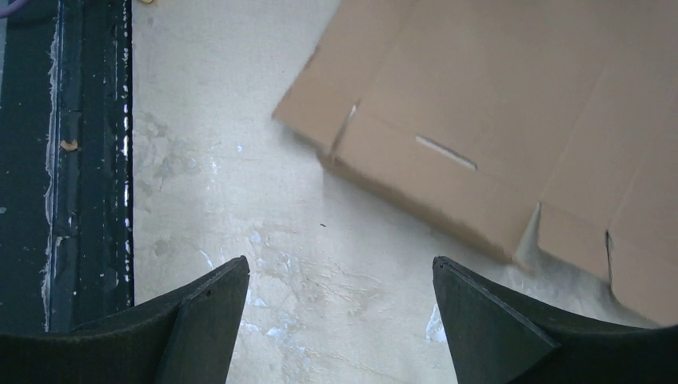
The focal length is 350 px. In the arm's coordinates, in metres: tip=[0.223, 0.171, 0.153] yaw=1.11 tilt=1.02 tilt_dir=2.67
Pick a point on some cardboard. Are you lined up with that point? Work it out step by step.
Cardboard: pixel (488, 107)
Spot straight below the gripper: (340, 263)
Offset right in the picture ≈ 0.136 m
Offset up in the picture ≈ 0.139 m
Picture right, in the arm's axes = (cos(yaw), sin(yaw)) = (cos(1.11), sin(1.11)) = (0.445, 0.896)
Picture up, in the arm's axes = (-sin(yaw), cos(yaw)) = (-0.896, 0.445)
Move = offset right × picture right + offset up × picture up = 0.136 × (0.445, 0.896) + 0.139 × (-0.896, 0.445) = (-0.064, 0.184) m
Target = tip + move = (0.223, 0.171) + (-0.064, 0.184) = (0.159, 0.355) m
Length of the move = √((-0.064)² + 0.184²) = 0.195 m
Lined up (within 0.02 m)? 0.195 ≥ 0.02, so no
